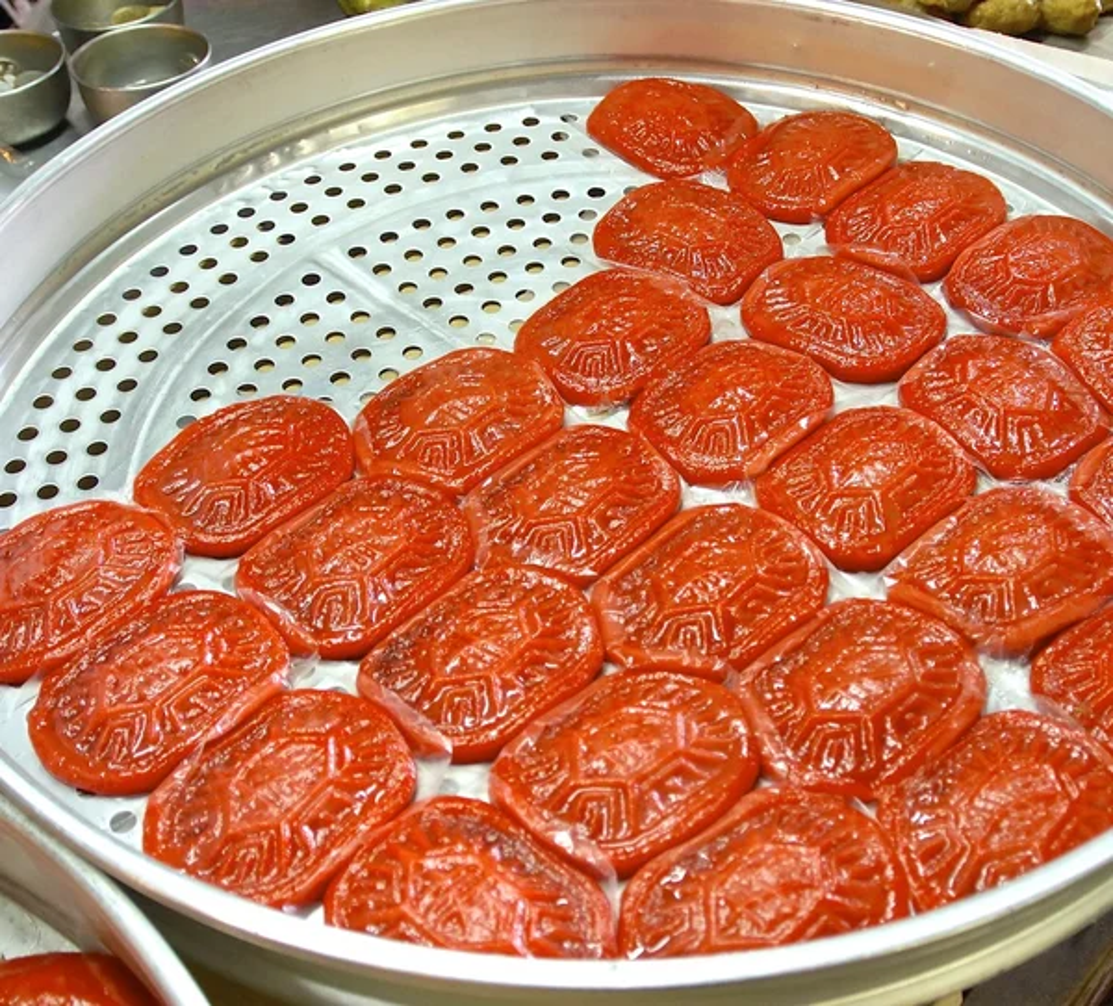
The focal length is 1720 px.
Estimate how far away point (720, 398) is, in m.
0.711
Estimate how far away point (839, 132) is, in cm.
80.6
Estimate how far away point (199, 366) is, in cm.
74.8
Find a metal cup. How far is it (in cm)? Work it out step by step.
Pixel: (136, 65)
Edges: (78, 86), (206, 39)
Size in pixels = √((206 − 78)² + (86 − 39)²) = 136 px
True size ≈ 7.3 cm
Depth = focal length × true size / size in pixels = 1720 × 7.3 / 136 = 92.3 cm
